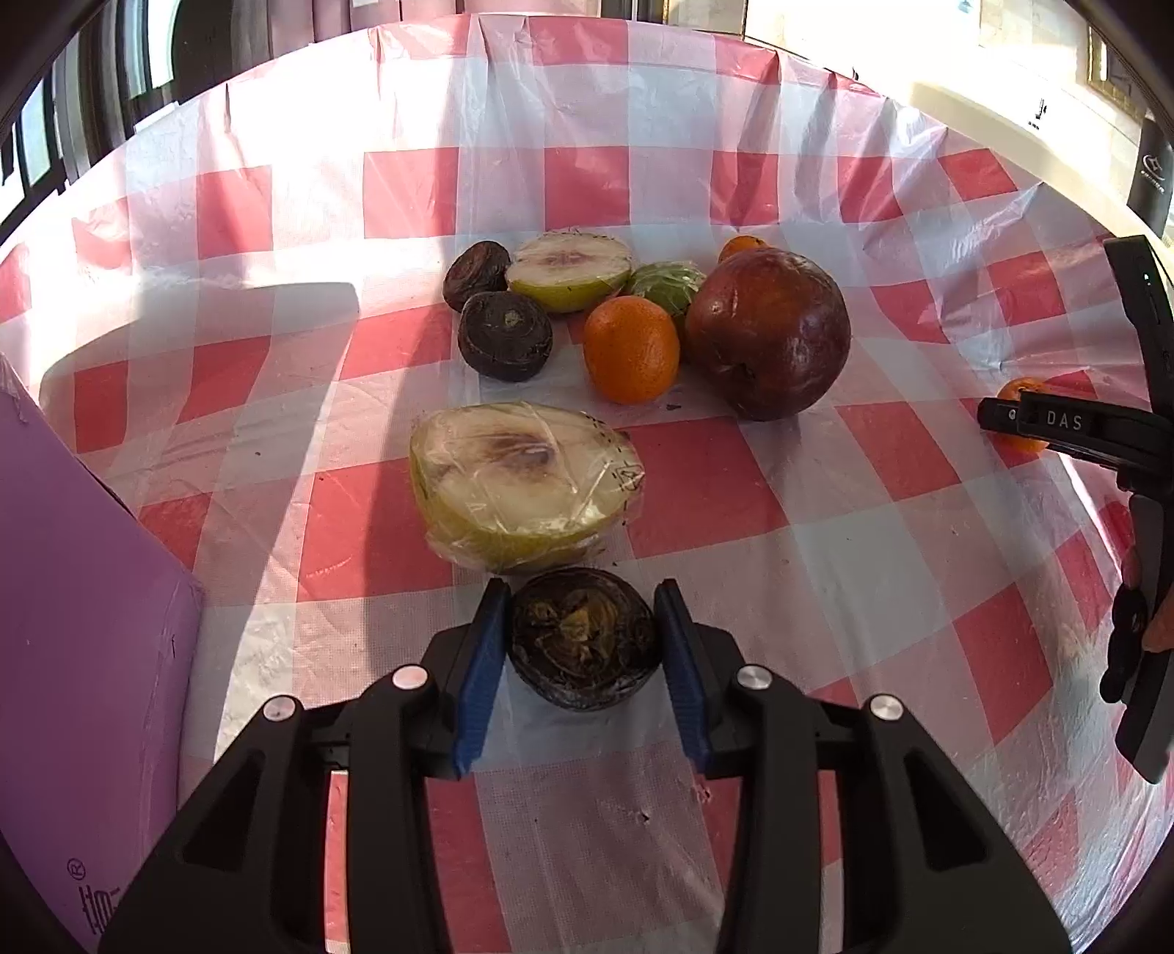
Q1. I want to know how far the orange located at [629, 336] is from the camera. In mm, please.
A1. 152 millimetres.

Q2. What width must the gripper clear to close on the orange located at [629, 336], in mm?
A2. 35 millimetres.

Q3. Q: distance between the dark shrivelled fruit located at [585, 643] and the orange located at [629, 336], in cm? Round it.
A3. 10 centimetres.

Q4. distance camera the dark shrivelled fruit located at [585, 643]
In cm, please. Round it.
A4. 10 centimetres.

